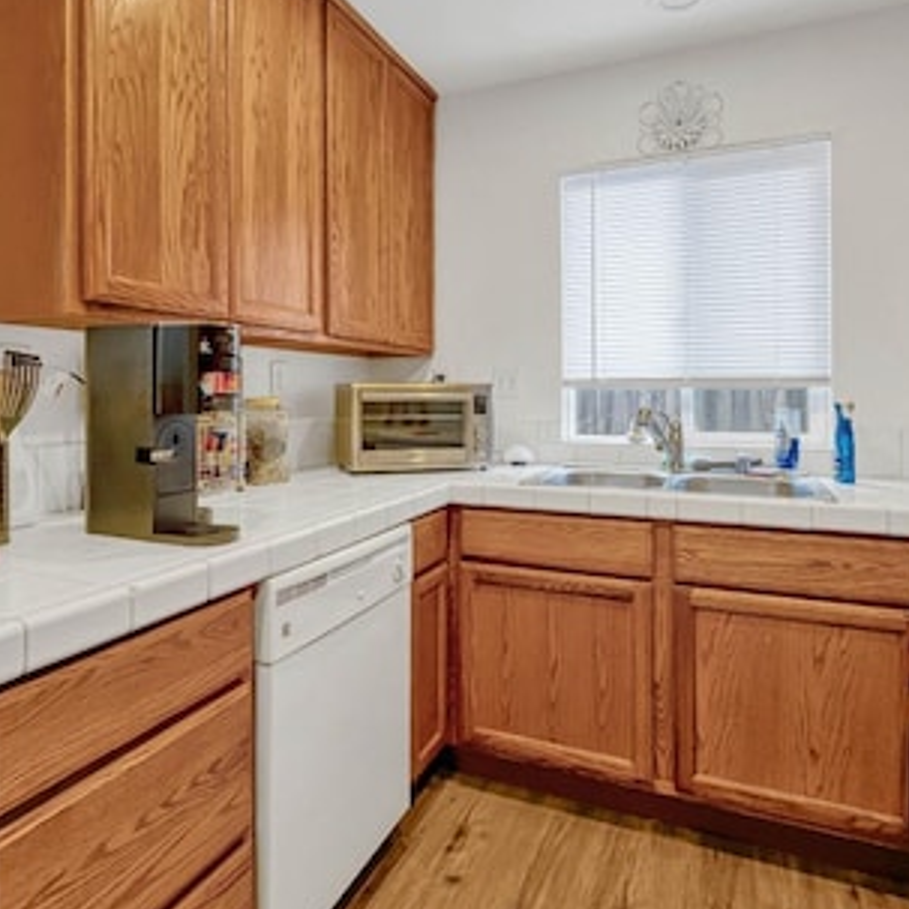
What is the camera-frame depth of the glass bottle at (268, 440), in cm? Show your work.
Edge pixels: (267, 396), (268, 484)
Real size parallel to the image plane: about 26.2 cm
Size in pixels = sqrt((268 - 267)^2 + (484 - 396)^2) = 88 px
Focal length: about 720 px
Distance from the camera = focal length * real size / size in pixels = 720 * 26.2 / 88 = 214.4 cm
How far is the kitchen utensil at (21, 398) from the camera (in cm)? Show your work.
Edge pixels: (13, 348), (7, 437)
Real size parallel to the image plane: about 16.4 cm
Size in pixels = sqrt((13 - 7)^2 + (437 - 348)^2) = 89 px
Distance from the camera = focal length * real size / size in pixels = 720 * 16.4 / 89 = 132.7 cm
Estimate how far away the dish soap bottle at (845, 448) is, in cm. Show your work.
Edge pixels: (844, 402), (845, 484)
Real size parallel to the image plane: about 24.2 cm
Size in pixels = sqrt((845 - 844)^2 + (484 - 402)^2) = 82 px
Distance from the camera = focal length * real size / size in pixels = 720 * 24.2 / 82 = 212.5 cm
